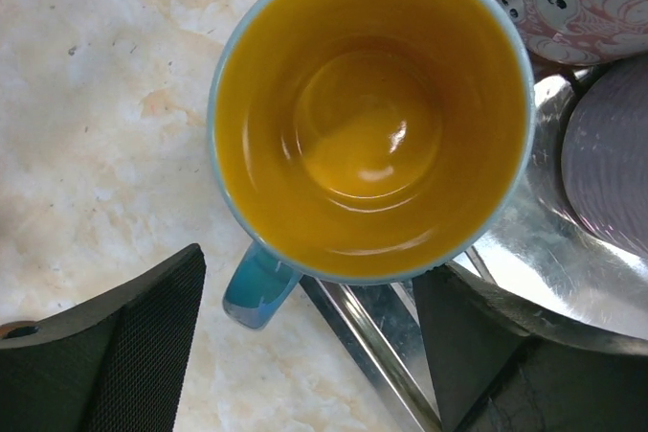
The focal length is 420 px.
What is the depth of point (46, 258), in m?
0.262
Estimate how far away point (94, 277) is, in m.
0.260
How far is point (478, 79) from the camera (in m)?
0.111
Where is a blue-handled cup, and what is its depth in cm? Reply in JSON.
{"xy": [372, 110], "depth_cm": 13.4}
